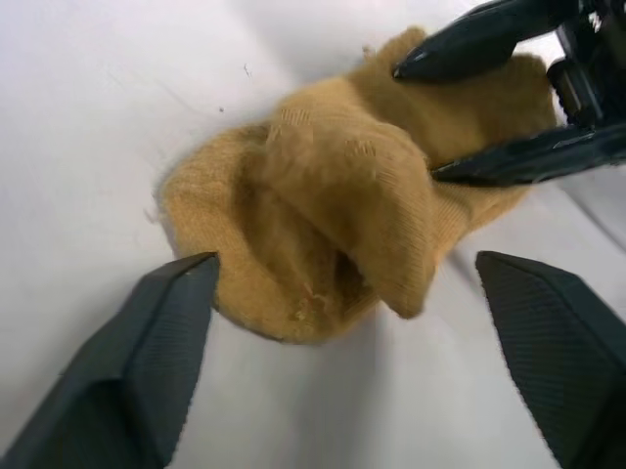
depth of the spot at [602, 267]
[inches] 6.8 in
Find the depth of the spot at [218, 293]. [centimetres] 10.4 cm
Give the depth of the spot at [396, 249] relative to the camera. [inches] 3.5 in
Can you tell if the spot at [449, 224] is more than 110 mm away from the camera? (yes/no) yes
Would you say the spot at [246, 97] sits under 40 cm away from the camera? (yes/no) yes
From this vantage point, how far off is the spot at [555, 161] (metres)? 0.132 m
